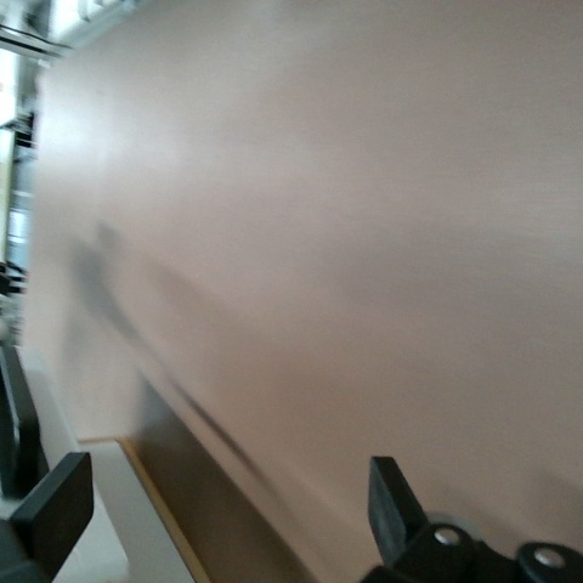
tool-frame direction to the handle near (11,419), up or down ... Down.
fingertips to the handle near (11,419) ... 21.8 centimeters.
